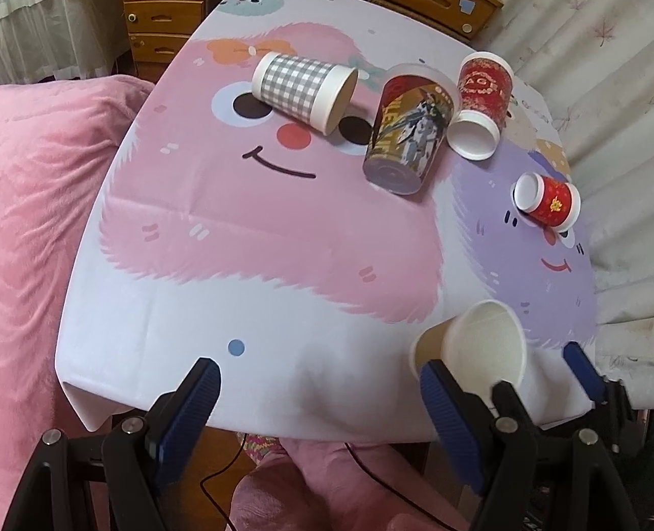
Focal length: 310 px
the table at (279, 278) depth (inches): 11.8
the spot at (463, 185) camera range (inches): 15.9
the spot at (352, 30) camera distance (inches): 17.8
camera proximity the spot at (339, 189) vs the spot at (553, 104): spot at (339, 189)
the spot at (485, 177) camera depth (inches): 16.8
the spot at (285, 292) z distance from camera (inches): 11.8
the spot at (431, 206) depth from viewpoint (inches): 14.8
